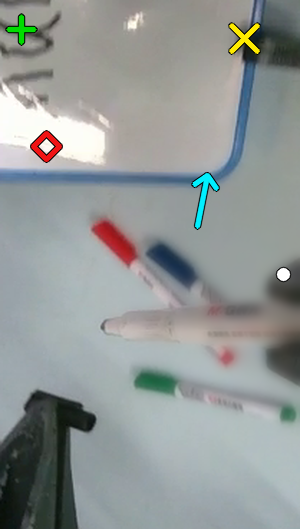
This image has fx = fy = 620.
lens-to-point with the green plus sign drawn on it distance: 0.300 meters.
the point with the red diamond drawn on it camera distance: 0.328 meters.
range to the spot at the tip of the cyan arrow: 0.349 meters.
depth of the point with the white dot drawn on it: 0.128 meters.
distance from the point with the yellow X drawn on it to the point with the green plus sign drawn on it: 0.107 meters.
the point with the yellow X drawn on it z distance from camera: 0.316 meters.
